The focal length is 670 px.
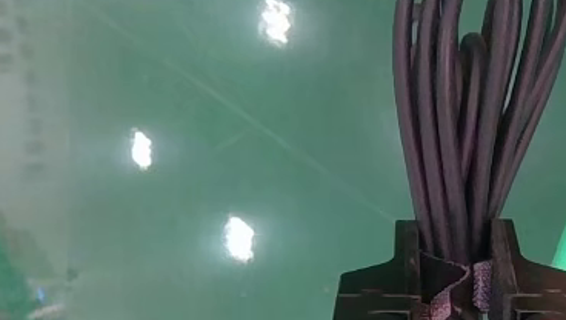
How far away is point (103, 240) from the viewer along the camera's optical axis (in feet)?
3.427

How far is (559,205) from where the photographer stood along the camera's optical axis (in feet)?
1.402

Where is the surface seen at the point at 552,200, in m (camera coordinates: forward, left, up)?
(0.430, -0.182, -0.026)

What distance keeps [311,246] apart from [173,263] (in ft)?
0.944

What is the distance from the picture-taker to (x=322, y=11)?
0.584m

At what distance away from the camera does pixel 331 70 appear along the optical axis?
58.5cm

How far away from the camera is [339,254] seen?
615 millimetres

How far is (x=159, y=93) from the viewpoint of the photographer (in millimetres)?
832

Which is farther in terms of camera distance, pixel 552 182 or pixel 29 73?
pixel 29 73

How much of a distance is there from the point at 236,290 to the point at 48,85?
0.513 meters

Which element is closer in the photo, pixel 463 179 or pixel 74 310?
pixel 463 179

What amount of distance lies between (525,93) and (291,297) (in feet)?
1.838

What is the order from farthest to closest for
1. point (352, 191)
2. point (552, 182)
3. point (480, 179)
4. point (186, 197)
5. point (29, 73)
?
point (29, 73)
point (186, 197)
point (352, 191)
point (552, 182)
point (480, 179)

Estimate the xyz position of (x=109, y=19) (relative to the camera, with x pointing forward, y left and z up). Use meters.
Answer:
(0.900, 0.205, 0.169)

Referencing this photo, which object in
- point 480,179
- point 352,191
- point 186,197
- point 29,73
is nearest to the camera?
point 480,179

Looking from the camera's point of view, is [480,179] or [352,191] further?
[352,191]

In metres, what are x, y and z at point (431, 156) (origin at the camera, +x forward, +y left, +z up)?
(0.153, -0.034, 0.001)

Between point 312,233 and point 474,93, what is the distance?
19.59 inches

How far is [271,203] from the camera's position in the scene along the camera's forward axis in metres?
0.688

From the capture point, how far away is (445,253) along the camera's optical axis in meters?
0.155

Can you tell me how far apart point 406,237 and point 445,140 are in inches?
1.01

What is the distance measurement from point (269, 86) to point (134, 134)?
0.300 m

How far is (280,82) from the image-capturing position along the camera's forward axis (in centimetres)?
64.4
